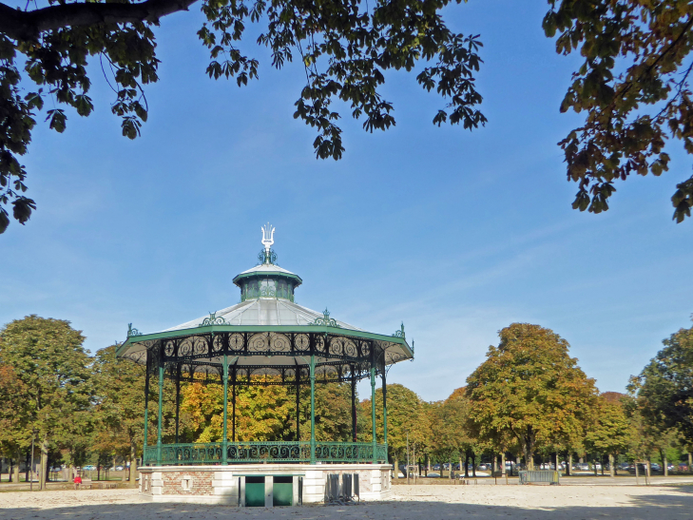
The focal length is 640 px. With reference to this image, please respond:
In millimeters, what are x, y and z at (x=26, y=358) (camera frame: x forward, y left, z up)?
(38014, 18954, -5850)

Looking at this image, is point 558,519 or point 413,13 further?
point 558,519

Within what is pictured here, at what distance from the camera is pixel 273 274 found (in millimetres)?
26315

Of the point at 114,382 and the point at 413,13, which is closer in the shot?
the point at 413,13

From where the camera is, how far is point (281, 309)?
2419 cm

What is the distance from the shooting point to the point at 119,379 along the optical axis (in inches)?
1772

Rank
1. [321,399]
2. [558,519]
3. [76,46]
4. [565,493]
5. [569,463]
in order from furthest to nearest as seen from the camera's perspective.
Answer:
[569,463] > [321,399] > [565,493] > [558,519] > [76,46]

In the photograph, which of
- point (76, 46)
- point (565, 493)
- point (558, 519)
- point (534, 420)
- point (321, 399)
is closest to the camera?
point (76, 46)

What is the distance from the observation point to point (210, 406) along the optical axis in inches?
1676

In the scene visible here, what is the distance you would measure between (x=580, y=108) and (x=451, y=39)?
2.82 meters

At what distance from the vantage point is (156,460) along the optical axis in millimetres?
22724

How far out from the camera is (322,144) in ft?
34.0

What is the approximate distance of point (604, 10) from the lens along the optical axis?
23.0ft

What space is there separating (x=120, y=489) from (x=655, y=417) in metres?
30.8

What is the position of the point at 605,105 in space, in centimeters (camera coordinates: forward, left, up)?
(665, -268, 159)

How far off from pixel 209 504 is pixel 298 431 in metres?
7.36

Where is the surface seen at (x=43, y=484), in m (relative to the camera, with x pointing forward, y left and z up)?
(37.58, 17.73, -13.12)

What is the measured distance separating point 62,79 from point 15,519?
42.7 ft

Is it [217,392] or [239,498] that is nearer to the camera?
[239,498]

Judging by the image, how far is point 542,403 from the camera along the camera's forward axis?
41.4 metres

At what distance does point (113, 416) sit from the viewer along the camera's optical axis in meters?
39.6

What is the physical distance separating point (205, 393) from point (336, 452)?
74.1 feet

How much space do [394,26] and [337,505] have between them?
1498cm
